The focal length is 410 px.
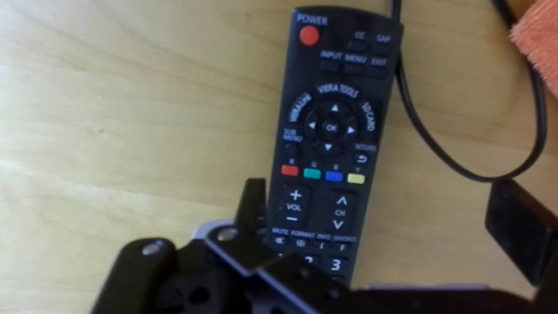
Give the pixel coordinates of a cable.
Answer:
(475,175)

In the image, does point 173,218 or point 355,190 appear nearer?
point 355,190

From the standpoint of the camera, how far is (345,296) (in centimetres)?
8.3

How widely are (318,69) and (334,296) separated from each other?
12.4 cm

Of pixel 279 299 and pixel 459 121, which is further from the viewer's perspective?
pixel 459 121

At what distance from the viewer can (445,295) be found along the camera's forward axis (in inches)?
3.64

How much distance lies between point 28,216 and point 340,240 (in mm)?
174

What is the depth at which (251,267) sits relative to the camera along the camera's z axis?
0.314ft

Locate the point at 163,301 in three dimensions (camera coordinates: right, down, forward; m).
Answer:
(-0.027, 0.034, 0.098)

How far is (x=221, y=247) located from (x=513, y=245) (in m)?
0.100

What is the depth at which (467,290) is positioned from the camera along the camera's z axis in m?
0.094

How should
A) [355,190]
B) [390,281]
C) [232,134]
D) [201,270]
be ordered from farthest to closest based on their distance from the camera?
[390,281] → [232,134] → [355,190] → [201,270]

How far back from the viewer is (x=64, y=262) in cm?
24.6

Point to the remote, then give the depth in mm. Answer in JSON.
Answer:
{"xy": [332, 128], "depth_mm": 193}

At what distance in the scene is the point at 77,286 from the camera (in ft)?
0.823

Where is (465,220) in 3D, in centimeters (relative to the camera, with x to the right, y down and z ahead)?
(11.0, 3.8, 23.9)

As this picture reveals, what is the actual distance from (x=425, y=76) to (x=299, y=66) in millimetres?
74

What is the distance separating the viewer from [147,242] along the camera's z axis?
0.358ft

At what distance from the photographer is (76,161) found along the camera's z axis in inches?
9.02
